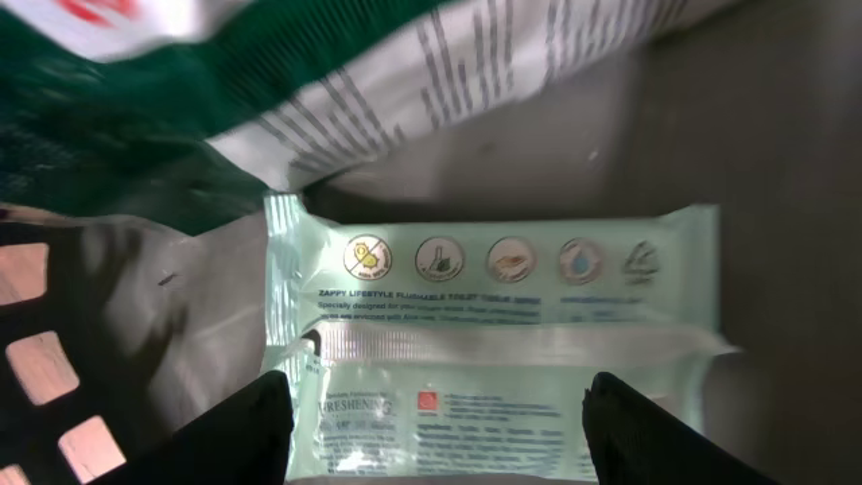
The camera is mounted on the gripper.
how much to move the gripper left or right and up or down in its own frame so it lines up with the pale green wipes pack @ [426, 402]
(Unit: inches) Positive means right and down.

[-0.1, 1.0]

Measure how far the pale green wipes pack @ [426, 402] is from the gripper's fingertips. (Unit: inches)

1.3

